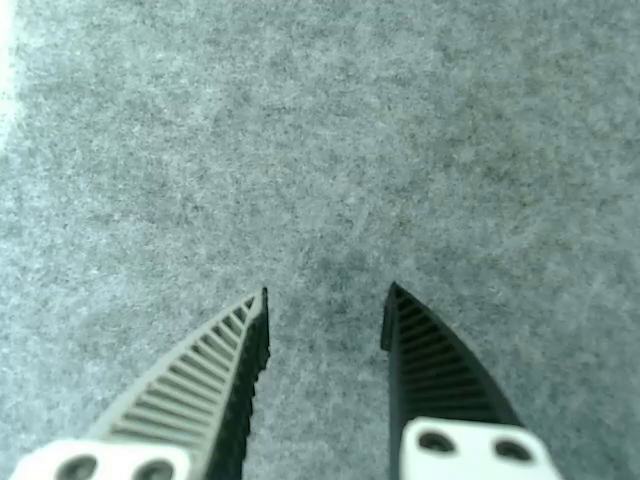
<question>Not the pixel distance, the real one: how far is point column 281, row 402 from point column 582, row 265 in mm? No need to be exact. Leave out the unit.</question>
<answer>118</answer>
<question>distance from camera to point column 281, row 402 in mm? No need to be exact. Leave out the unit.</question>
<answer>157</answer>
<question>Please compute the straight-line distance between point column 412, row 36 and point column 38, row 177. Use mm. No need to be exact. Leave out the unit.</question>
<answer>147</answer>
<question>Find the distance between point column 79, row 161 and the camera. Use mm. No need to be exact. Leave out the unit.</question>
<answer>164</answer>
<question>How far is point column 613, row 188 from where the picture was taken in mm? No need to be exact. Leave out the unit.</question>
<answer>168</answer>
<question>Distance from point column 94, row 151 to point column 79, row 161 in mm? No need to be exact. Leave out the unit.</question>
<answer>6</answer>
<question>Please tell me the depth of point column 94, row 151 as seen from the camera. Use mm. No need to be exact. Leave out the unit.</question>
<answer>164</answer>
